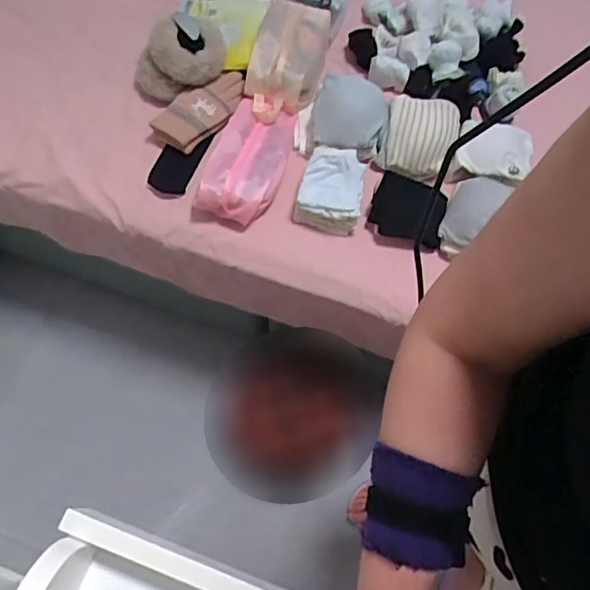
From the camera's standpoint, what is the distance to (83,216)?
1.01 m

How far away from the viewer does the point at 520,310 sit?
33.2 cm

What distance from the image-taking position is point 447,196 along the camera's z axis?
99.6 cm

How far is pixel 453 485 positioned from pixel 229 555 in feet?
3.92

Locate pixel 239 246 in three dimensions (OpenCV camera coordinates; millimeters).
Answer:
(-95, -82, 936)

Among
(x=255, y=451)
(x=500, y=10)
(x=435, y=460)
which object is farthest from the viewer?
(x=255, y=451)

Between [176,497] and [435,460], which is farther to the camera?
[176,497]

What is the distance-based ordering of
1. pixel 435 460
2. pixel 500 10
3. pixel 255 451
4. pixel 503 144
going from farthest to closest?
pixel 255 451 > pixel 500 10 > pixel 503 144 > pixel 435 460

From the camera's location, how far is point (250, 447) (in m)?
1.34

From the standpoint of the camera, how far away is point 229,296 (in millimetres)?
1085

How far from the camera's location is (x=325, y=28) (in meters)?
1.03

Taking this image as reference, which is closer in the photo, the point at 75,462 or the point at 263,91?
the point at 263,91

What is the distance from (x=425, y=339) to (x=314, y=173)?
1.933 feet

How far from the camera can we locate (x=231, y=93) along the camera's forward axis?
1.00m

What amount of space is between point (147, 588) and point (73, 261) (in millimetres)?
969

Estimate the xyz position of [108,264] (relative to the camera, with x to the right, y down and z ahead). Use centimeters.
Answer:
(-44.1, -7.1, 130.4)

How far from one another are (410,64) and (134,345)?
0.91 meters

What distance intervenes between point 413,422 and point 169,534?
124.3cm

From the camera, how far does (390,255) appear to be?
36.54 inches

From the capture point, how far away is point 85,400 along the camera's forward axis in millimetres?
1411

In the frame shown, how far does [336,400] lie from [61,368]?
2.263ft

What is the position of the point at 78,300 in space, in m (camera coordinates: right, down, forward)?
(-0.532, 0.014, 1.353)

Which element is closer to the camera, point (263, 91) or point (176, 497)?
point (263, 91)
